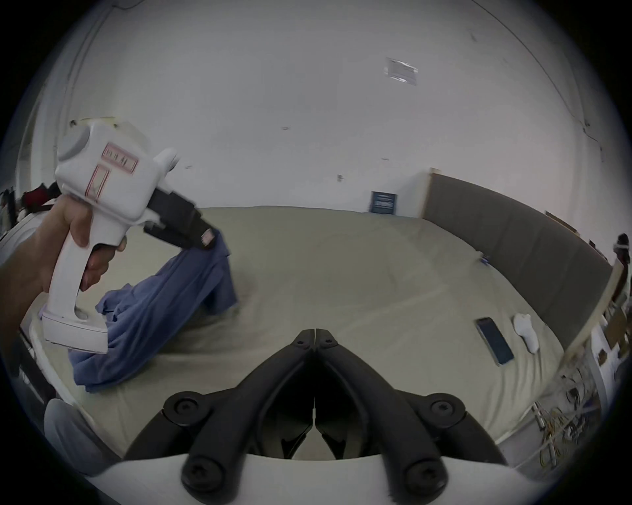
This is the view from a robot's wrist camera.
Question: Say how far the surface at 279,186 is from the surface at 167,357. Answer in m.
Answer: I'd say 1.027m.

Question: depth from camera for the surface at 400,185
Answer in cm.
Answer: About 108.4cm.

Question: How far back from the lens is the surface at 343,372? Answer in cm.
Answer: Estimated at 6.9cm.

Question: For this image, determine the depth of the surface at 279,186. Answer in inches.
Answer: It's about 42.1in away.

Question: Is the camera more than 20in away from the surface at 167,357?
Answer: Nope

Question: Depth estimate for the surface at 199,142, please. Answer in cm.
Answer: It's 89.1cm away.

